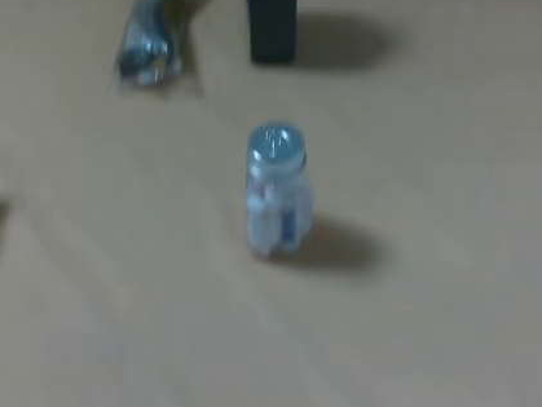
Looking at this photo, what's the depth of the spot at pixel column 333, row 271?
Approximately 468 mm.
How far is the spot at pixel column 202, row 29 from where the picture was taken?
The spot at pixel column 202, row 29 sits about 601 mm away.
What's the range from the camera to the spot at pixel column 348, row 324?
447 mm or so.
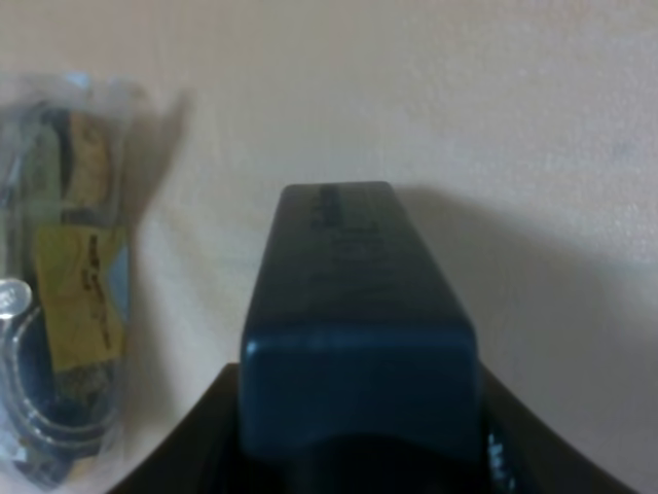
Looking at this photo, what's the depth of the spot at pixel column 541, row 286?
Approximately 197 mm.
How far is the spot at pixel column 328, row 91 from where the picture was taken?
The spot at pixel column 328, row 91 sits about 194 mm away.
What's the range from the camera to the spot at pixel column 63, row 314?
169 mm or so.
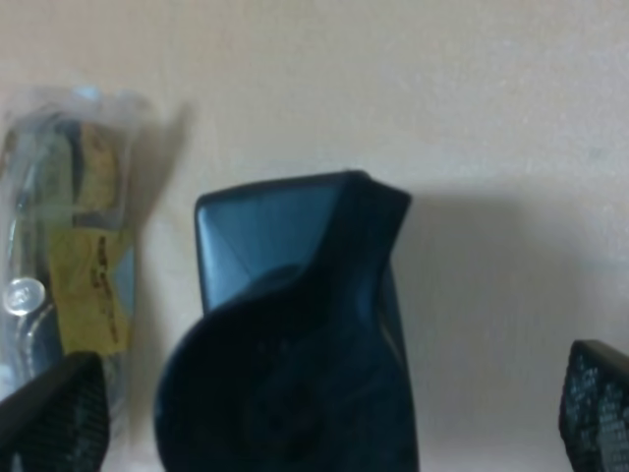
Looking at this photo, what's the depth of the spot at pixel column 553, row 97?
Approximately 197 mm.
How far is the spot at pixel column 565, row 18 from where the picture was taken?
The spot at pixel column 565, row 18 sits about 196 mm away.
What's the range from the camera to the spot at pixel column 143, row 237?
199 mm or so.
